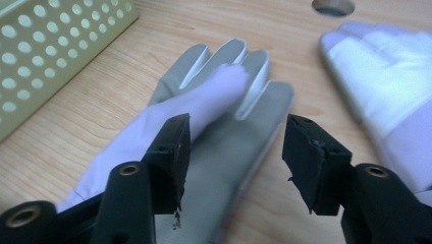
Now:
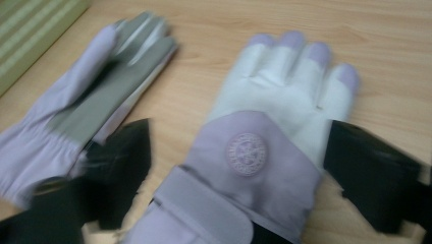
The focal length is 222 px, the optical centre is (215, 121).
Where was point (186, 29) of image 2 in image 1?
[291, 71]
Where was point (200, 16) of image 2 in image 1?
[305, 56]
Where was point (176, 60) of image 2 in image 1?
hidden
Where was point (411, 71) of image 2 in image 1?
out of view
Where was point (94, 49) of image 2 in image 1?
[211, 99]
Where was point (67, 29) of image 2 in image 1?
[113, 42]
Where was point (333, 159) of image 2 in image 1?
on the gripper
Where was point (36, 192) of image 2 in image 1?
on the gripper
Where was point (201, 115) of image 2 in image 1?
hidden
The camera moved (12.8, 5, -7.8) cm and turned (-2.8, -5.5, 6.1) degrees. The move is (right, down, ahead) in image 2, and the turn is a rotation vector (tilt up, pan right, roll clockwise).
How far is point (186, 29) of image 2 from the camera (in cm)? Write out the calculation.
In image 1: (291, 71)
Lens distortion: small
Without the rotation = (291, 71) rotated by (2.8, 5.5, -6.1) degrees = (310, 48)
Shift in x = 310 − 186 = 124 px
Pixels from centre = 310 − 215 = 95 px
Depth = (focal length × move right − pixels from centre × move ahead) ÷ shift = (222 × 12.8 − 95 × (-7.8)) ÷ 124 = (2841.6 − (-741)) ÷ 124 = 3582.6 ÷ 124 = 28.9 cm
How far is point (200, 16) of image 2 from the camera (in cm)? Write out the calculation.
In image 1: (305, 56)
Lens distortion: small
Without the rotation = (305, 56) rotated by (2.8, 5.5, -6.1) degrees = (324, 30)
Shift in x = 324 − 200 = 124 px
Pixels from centre = 324 − 215 = 109 px
Depth = (focal length × move right − pixels from centre × move ahead) ÷ shift = (222 × 12.8 − 109 × (-7.8)) ÷ 124 = (2841.6 − (-850.2)) ÷ 124 = 3691.8 ÷ 124 = 29.8 cm
